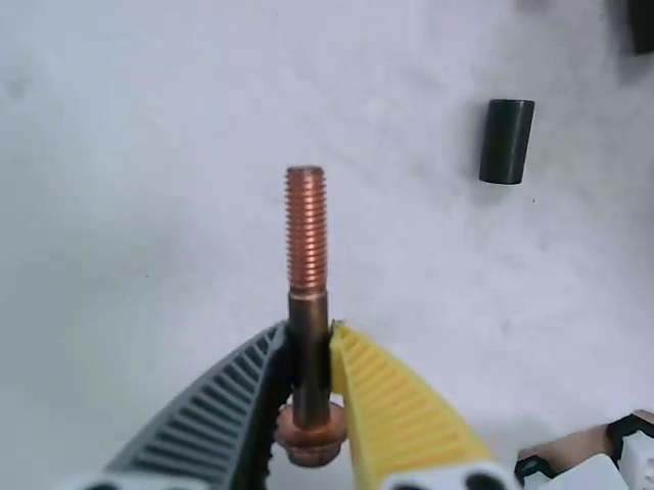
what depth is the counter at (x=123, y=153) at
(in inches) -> 8.9 in or so.
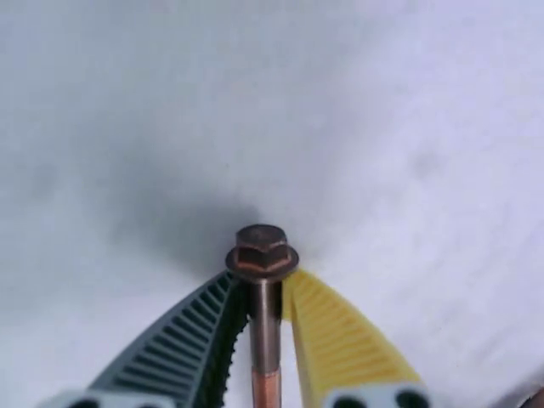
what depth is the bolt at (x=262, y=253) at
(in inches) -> 4.3 in or so.
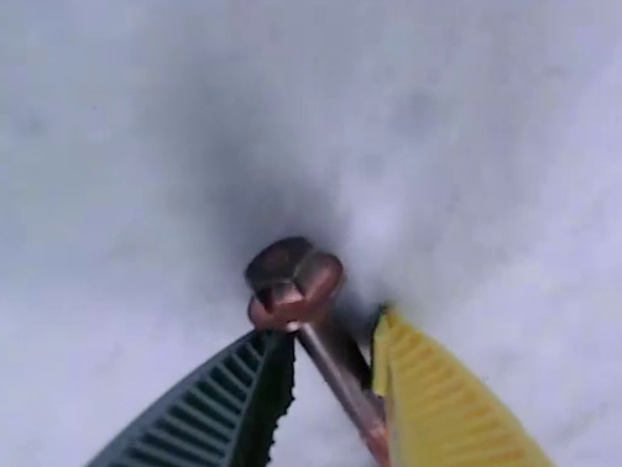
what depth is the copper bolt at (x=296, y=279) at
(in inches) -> 4.4 in or so.
